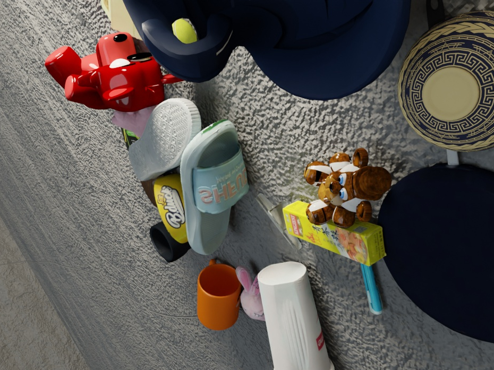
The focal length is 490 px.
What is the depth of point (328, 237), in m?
0.59
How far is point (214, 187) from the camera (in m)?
0.68
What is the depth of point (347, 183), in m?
0.50
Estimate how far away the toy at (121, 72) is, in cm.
73.5
